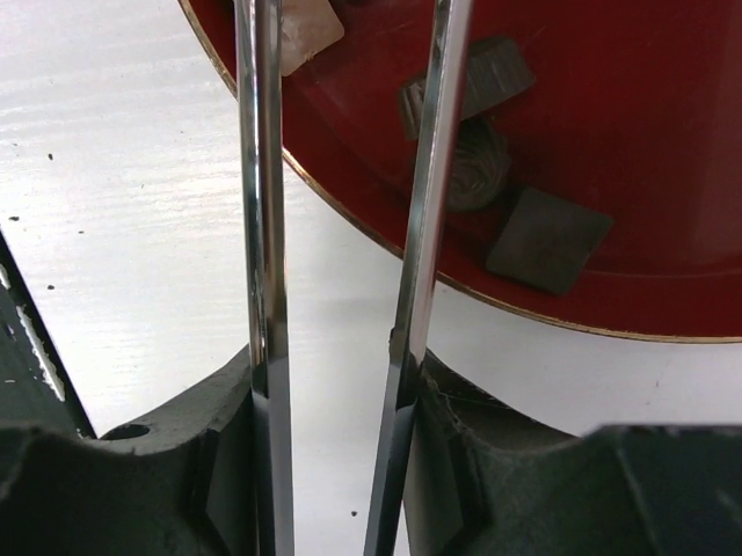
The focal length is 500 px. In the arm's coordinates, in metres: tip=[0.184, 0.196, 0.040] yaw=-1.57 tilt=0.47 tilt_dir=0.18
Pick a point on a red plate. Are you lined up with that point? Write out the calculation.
Red plate: at (669, 126)
Where the gripper would land: (345, 286)
Error right in the picture ≈ 0.095 m
Error up in the picture ≈ 0.058 m
Picture right, in the arm's axes = (cos(yaw), sin(yaw)) = (cos(-1.57), sin(-1.57)) = (0.001, -1.000)
Picture up, in the arm's axes = (-sin(yaw), cos(yaw)) = (1.000, 0.001)
Move = error right × picture right + error up × picture up = 0.095 × (0.001, -1.000) + 0.058 × (1.000, 0.001) = (0.058, -0.095) m
Goal = tip + move = (0.184, 0.196) + (0.058, -0.095) = (0.242, 0.101) m
Distance to move = √(0.058² + (-0.095)²) = 0.111 m
Lined up (within 0.02 m)? 0.111 ≥ 0.02, so no
